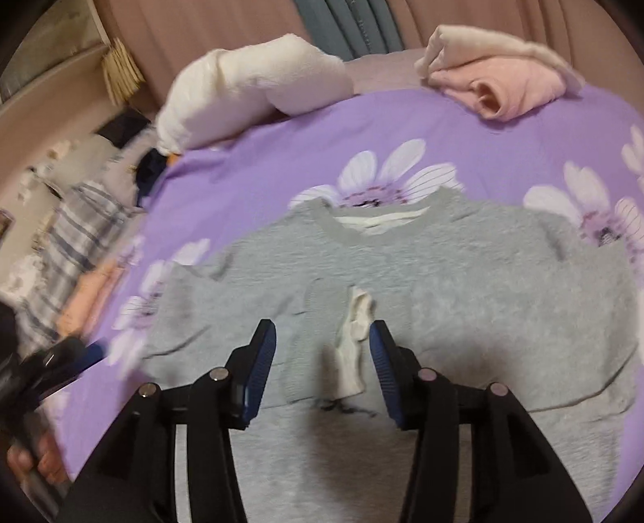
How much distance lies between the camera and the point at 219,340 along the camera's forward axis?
20.6 centimetres

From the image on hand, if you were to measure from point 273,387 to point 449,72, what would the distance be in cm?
46.9

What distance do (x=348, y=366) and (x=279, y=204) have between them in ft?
0.851

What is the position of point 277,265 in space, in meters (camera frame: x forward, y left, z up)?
(0.262, 0.046, -0.005)

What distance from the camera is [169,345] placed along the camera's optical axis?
21.0 cm

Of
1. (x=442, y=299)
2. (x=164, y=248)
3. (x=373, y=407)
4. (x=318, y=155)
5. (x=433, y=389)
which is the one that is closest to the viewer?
(x=433, y=389)

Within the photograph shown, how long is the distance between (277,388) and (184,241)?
1.130 feet

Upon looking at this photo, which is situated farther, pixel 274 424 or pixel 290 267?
pixel 290 267

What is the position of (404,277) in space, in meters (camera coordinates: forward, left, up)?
(0.197, -0.067, -0.013)

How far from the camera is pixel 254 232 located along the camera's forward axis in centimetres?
32.6

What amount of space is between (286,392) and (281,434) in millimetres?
32

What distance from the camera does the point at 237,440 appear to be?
147 millimetres

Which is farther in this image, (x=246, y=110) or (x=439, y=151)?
(x=246, y=110)

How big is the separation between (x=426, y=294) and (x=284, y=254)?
0.519 feet

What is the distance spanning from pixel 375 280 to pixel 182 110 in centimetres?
46.7

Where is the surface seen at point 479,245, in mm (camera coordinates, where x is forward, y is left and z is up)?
(182, -133, 13)

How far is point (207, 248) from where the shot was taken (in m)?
0.355

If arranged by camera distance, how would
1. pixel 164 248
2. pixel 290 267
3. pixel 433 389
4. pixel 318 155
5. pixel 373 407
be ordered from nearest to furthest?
pixel 433 389 → pixel 373 407 → pixel 290 267 → pixel 318 155 → pixel 164 248

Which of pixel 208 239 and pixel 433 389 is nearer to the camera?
pixel 433 389

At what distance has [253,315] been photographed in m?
0.224

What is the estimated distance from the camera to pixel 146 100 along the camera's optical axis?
1053 mm

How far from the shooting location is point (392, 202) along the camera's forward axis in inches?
10.45

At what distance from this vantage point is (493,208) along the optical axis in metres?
0.203
